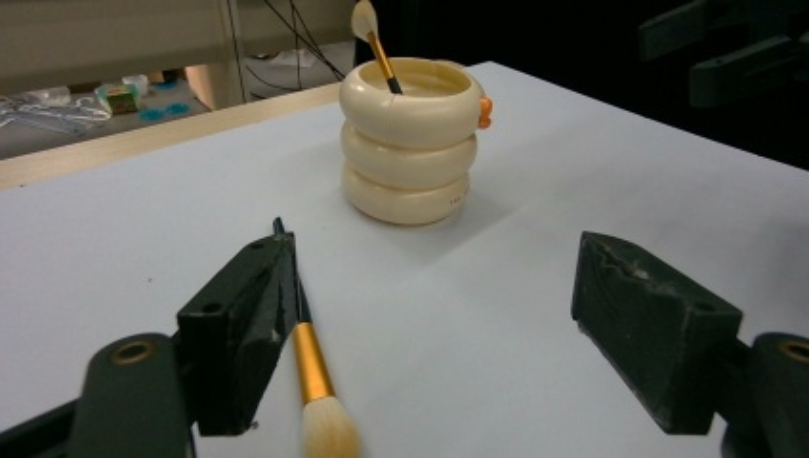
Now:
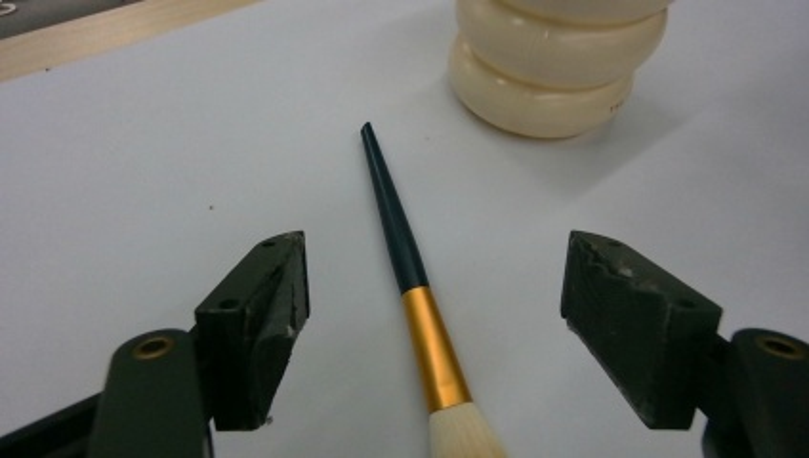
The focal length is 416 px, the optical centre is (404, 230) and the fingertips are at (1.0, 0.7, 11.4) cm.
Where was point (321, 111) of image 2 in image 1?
[243, 211]
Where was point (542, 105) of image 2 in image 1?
[405, 201]
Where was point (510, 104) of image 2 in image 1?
[383, 201]
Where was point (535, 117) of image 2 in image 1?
[400, 210]
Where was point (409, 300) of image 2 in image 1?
[296, 330]
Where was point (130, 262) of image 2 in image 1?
[74, 321]
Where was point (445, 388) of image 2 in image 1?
[315, 386]
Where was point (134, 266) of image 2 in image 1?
[77, 323]
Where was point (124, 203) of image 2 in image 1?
[76, 279]
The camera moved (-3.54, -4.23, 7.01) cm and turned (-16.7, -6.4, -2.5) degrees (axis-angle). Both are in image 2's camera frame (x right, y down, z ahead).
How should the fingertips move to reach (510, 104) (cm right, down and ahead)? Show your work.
Same point in image 1: (383, 201)
Lens distortion: small
Without the rotation = (383, 201) rotated by (16.7, 6.4, 2.5) degrees = (434, 73)
Shift in x = 434 - 510 = -76 px
Pixels from centre = 434 - 404 = 30 px
Depth = (focal length × move right - pixels from centre × move ahead) / shift = (416 × (-3.54) - 30 × 7.01) / (-76) = (-1472.64 - 210.3) / (-76) = -1682.94 / (-76) = 22.1 cm
Right of the camera = (x - centre x) × depth / focal length = (510 - 404) × 22.1 / 416 = 5.6 cm
Down from the camera = (y - centre y) × depth / focal length = (104 - 230) × 22.1 / 416 = -6.7 cm
Offset = (right, down, depth) - fingertips = (5.6, -6.7, 22.1) - (1.0, 0.7, 11.4) = (4.6, -7.4, 10.7) cm
Is that point where the fingertips would close? no
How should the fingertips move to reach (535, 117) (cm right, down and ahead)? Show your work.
Same point in image 1: (400, 210)
Lens distortion: small
Without the rotation = (400, 210) rotated by (16.7, 6.4, 2.5) degrees = (452, 83)
Shift in x = 452 - 535 = -83 px
Pixels from centre = 452 - 404 = 48 px
Depth = (focal length × move right - pixels from centre × move ahead) / shift = (416 × (-3.54) - 48 × 7.01) / (-83) = (-1472.64 - 336.48) / (-83) = -1809.12 / (-83) = 21.8 cm
Right of the camera = (x - centre x) × depth / focal length = (535 - 404) × 21.8 / 416 = 6.9 cm
Down from the camera = (y - centre y) × depth / focal length = (117 - 230) × 21.8 / 416 = -5.9 cm
Offset = (right, down, depth) - fingertips = (6.9, -5.9, 21.8) - (1.0, 0.7, 11.4) = (5.9, -6.6, 10.4) cm
Is that point where the fingertips would close? no
